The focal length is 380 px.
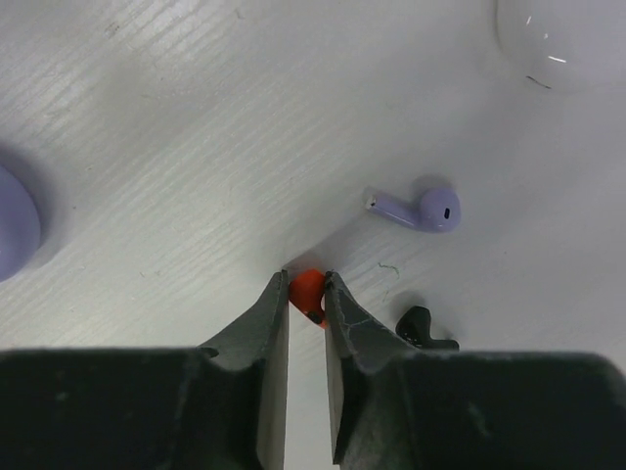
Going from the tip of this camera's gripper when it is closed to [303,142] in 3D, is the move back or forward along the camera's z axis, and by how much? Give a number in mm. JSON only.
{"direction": "back", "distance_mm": 19}

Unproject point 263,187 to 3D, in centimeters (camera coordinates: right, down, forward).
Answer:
(-1.8, -1.7, 13.6)

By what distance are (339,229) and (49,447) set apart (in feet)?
0.394

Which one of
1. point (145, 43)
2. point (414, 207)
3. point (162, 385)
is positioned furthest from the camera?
point (414, 207)

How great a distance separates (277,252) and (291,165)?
0.034 m

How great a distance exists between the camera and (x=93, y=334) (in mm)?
160

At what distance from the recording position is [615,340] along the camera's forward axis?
169 millimetres

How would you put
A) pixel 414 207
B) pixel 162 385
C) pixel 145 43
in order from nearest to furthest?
pixel 162 385 < pixel 145 43 < pixel 414 207

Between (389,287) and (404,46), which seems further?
(389,287)

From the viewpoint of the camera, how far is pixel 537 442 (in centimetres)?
3.0

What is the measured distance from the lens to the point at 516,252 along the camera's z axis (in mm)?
150

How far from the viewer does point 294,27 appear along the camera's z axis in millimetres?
116

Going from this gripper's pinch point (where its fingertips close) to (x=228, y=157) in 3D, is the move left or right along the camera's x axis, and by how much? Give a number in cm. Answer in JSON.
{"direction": "left", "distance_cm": 2.7}

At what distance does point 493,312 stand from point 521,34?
0.349 ft

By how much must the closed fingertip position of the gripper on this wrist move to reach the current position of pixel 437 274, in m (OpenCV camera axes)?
(0.052, -0.001, 0.004)

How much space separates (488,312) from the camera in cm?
16.1

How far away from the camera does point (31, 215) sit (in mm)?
128

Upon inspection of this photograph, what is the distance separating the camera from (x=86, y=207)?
0.137 metres

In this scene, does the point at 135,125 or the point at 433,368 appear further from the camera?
the point at 135,125

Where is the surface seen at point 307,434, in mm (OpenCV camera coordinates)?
(-3, 98, 188)

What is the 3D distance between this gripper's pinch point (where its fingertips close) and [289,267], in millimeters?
9

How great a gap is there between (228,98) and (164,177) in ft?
0.118

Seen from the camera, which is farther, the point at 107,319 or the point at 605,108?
the point at 107,319

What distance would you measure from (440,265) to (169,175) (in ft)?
0.354

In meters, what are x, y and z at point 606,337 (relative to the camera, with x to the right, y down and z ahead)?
(0.131, 0.045, 0.169)

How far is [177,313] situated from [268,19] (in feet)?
0.376

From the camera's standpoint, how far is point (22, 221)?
125 millimetres
